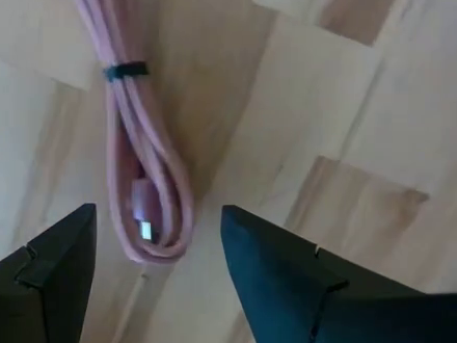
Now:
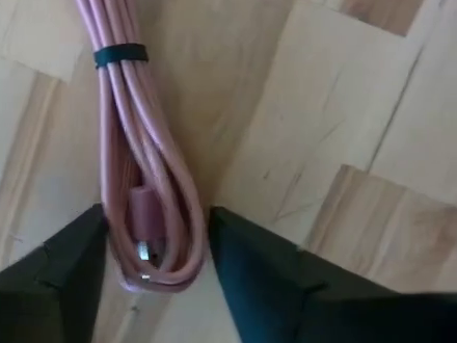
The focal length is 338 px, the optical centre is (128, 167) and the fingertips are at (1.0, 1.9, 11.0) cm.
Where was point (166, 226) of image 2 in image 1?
[161, 213]
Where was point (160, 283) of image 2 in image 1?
[158, 256]
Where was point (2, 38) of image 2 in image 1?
[29, 53]
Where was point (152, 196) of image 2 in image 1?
[150, 187]
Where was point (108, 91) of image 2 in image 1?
[114, 103]
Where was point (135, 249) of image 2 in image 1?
[138, 229]
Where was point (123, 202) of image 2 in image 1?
[126, 193]
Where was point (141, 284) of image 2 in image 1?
[144, 257]
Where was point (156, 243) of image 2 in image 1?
[155, 223]
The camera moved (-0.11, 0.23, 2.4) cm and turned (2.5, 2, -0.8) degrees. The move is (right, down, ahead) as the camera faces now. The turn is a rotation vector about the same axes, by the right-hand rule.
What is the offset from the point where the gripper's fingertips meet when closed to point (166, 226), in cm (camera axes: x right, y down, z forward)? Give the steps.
In image 1: (161, 213)
Lens distortion: too large to triangulate
Estimated depth ~ 9.5 cm
Right of the camera = (x - centre x) * depth / focal length = (166 - 128) * 9.5 / 338 = 1.1 cm
Down from the camera = (y - centre y) * depth / focal length = (226 - 167) * 9.5 / 338 = 1.7 cm
Offset = (right, down, depth) - fingertips = (1.1, 1.7, 9.5) - (1.0, 1.9, 11.0) = (0.1, -0.2, -1.5) cm
Between the fingers? yes
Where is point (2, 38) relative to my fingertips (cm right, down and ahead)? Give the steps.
In image 1: (29, 53)
Lens distortion: small
With the camera's turn undone = (29, 53) rotated by (-2.5, -2, 0.8) degrees = (19, 67)
Shift in y = 67 - 38 = 29 px
Pixels from centre = 67 - 167 = -100 px
Depth = (focal length * move down - pixels from centre * move ahead) / shift = (338 * 0.23 - (-100) * 2.4) / 29 = (77.74 - (-240)) / 29 = 317.74 / 29 = 11.0 cm
Right of the camera = (x - centre x) * depth / focal length = (2 - 128) * 11.0 / 338 = -4.1 cm
Down from the camera = (y - centre y) * depth / focal length = (38 - 167) * 11.0 / 338 = -4.2 cm
Offset = (right, down, depth) - fingertips = (-4.1, -4.2, 11.0) - (1.0, 1.9, 11.0) = (-5.1, -6.1, 0.0) cm
Between the fingers? no
